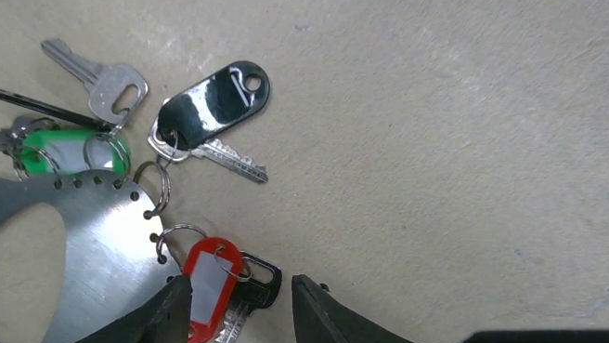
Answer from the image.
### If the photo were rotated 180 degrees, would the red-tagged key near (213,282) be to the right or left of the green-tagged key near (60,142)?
left

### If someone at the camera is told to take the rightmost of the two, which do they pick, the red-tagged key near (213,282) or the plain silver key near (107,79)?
the red-tagged key

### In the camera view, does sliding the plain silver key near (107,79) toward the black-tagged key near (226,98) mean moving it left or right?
right

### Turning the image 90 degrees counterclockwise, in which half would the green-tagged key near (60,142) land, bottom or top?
bottom

